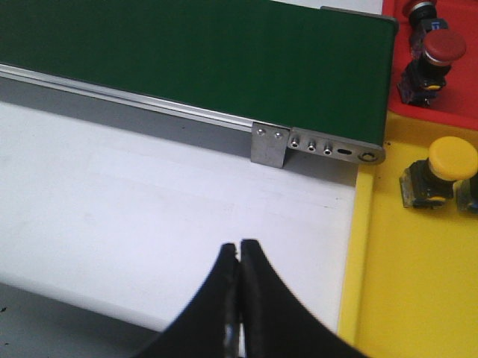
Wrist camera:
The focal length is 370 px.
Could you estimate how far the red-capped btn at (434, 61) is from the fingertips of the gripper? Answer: I'd put it at 324 mm.
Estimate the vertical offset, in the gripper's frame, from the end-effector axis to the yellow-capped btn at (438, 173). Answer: Move 33 mm down.
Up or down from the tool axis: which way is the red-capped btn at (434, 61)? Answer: It's up in the gripper's frame.
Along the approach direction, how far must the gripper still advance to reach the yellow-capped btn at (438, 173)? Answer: Around 175 mm to go.
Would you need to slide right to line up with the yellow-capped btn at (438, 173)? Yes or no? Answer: yes
